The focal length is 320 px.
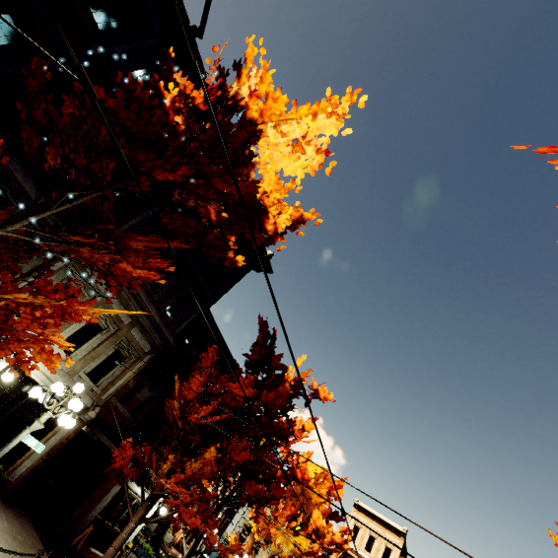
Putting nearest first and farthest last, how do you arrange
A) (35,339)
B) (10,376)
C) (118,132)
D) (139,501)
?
(35,339) → (118,132) → (10,376) → (139,501)

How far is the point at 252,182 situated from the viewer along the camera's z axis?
6.36 m

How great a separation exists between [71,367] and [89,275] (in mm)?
3280

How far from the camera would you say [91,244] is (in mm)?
7155

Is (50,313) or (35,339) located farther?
(50,313)

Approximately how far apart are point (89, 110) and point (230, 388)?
29.1 ft

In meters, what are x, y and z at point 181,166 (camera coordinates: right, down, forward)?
(-1.94, -2.22, 6.28)

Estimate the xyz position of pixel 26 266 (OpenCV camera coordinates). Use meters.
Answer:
(-7.90, -0.37, 9.62)

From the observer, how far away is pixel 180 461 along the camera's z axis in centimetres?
998

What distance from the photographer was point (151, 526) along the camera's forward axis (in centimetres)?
2927

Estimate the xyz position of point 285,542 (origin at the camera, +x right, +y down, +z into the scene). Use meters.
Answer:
(0.31, 14.02, 16.23)

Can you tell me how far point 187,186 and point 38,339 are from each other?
406cm

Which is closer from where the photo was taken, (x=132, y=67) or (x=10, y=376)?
(x=10, y=376)

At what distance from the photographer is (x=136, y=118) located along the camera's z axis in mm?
6324

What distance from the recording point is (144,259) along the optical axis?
267 inches

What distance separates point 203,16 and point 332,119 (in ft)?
16.5

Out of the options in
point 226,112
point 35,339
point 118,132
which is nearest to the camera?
point 35,339

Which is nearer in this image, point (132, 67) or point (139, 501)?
point (132, 67)

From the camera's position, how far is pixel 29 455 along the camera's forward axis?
9955 mm

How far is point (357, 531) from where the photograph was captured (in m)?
31.2

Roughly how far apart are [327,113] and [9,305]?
715cm

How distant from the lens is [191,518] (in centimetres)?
912

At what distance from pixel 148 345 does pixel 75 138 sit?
26.4ft
